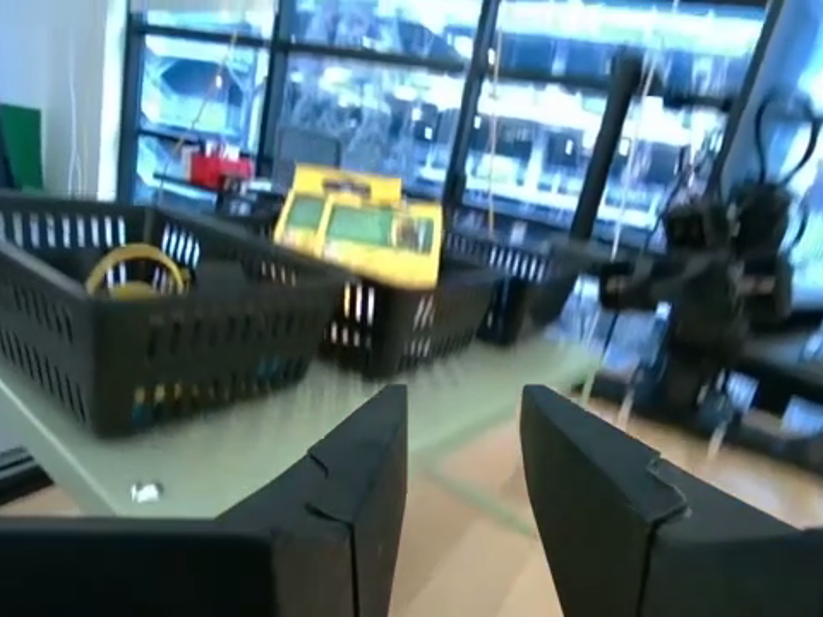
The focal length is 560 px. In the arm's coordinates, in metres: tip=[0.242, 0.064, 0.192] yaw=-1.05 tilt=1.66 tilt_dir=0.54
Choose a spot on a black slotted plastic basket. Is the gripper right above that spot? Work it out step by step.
Black slotted plastic basket: pixel (141, 362)
Going straight down, the gripper lands: below the image
Error right in the image ≈ -0.087 m
Error up in the image ≈ 0.056 m
Image right, in the arm's axes = (cos(yaw), sin(yaw)) = (cos(-1.05), sin(-1.05)) = (0.498, -0.867)
Image up, in the arm's axes = (-sin(yaw), cos(yaw)) = (0.867, 0.498)
Move = error right × image right + error up × image up = -0.087 × (0.498, -0.867) + 0.056 × (0.867, 0.498) = (0.005, 0.103) m
New position = tip + move = (0.242, 0.064) + (0.005, 0.103) = (0.247, 0.167) m
Length of the move = √(0.005² + 0.103²) = 0.103 m
Lined up (within 0.02 m)? 0.103 ≥ 0.02, so no
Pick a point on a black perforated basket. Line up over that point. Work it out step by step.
Black perforated basket: pixel (400, 328)
Going straight down, the gripper lands: below the image
Error right in the image ≈ -0.009 m
Error up in the image ≈ 0.140 m
Image right, in the arm's axes = (cos(yaw), sin(yaw)) = (cos(-1.05), sin(-1.05)) = (0.498, -0.867)
Image up, in the arm's axes = (-sin(yaw), cos(yaw)) = (0.867, 0.498)
Move = error right × image right + error up × image up = -0.009 × (0.498, -0.867) + 0.140 × (0.867, 0.498) = (0.117, 0.078) m
New position = tip + move = (0.242, 0.064) + (0.117, 0.078) = (0.359, 0.142) m
Length of the move = √(0.117² + 0.078²) = 0.141 m
Already lined up (within 0.02 m)? 0.141 ≥ 0.02, so no
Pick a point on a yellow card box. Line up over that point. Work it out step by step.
Yellow card box: pixel (316, 180)
Going straight down, the gripper lands: below the image
Error right in the image ≈ -0.077 m
Error up in the image ≈ 0.263 m
Image right, in the arm's axes = (cos(yaw), sin(yaw)) = (cos(-1.05), sin(-1.05)) = (0.498, -0.867)
Image up, in the arm's axes = (-sin(yaw), cos(yaw)) = (0.867, 0.498)
Move = error right × image right + error up × image up = -0.077 × (0.498, -0.867) + 0.263 × (0.867, 0.498) = (0.190, 0.198) m
New position = tip + move = (0.242, 0.064) + (0.190, 0.198) = (0.432, 0.262) m
Length of the move = √(0.190² + 0.198²) = 0.274 m
Already lined up (within 0.02 m)? 0.274 ≥ 0.02, so no
